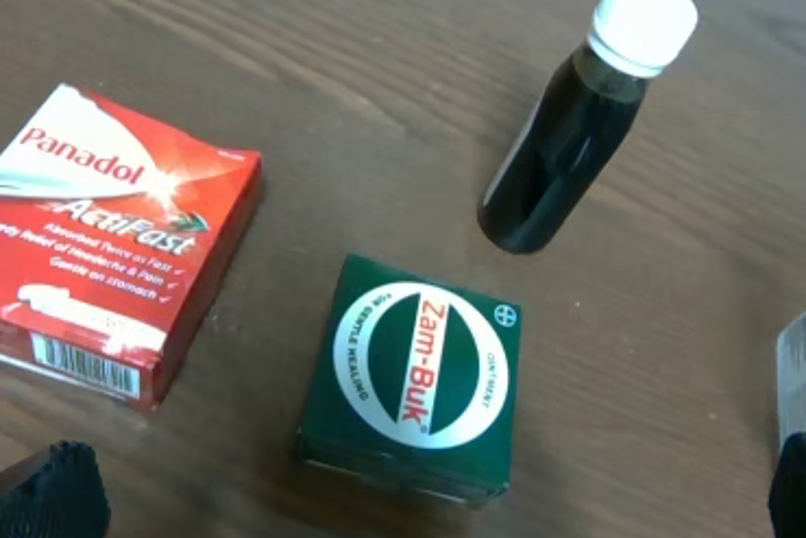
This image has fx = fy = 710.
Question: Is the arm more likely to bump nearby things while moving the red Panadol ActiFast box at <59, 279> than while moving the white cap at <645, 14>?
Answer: yes

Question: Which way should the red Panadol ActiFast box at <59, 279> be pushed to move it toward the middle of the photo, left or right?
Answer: right

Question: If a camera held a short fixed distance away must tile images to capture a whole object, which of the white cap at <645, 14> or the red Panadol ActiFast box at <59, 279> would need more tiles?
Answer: the red Panadol ActiFast box

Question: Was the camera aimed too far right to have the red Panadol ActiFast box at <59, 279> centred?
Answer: yes

